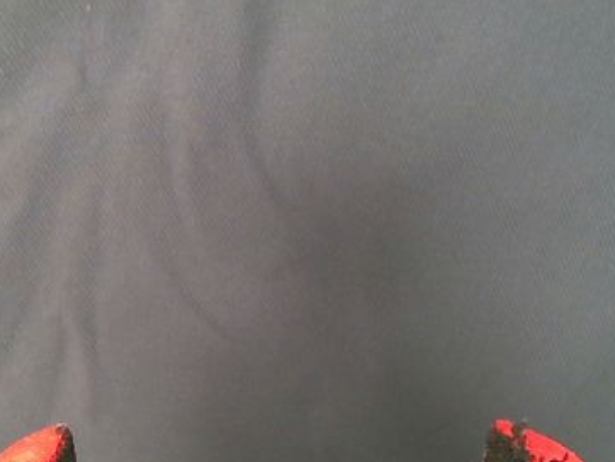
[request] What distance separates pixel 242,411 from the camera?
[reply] 18.4 cm.
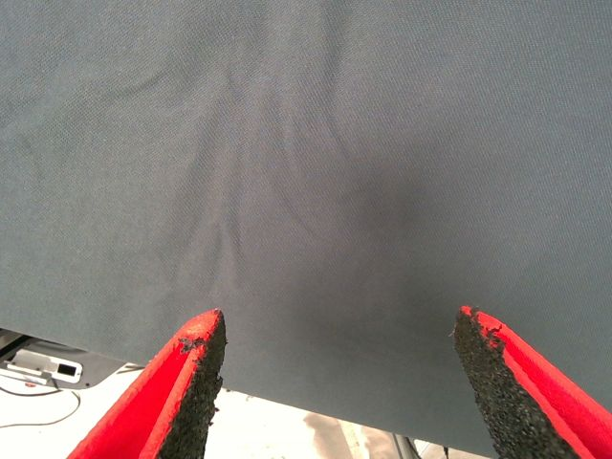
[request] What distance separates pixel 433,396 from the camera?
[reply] 21.0 cm.
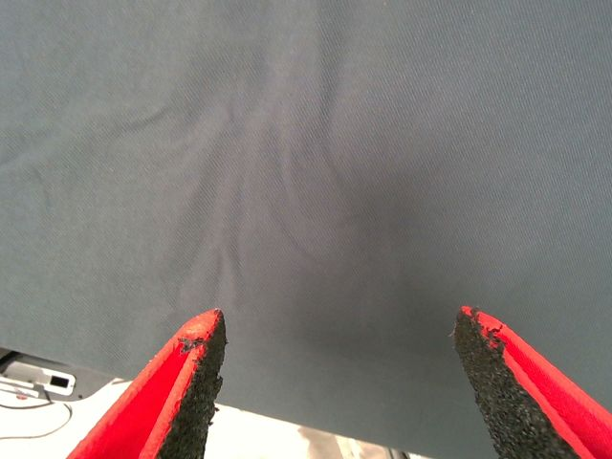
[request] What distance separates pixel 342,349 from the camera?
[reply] 19.9 cm.
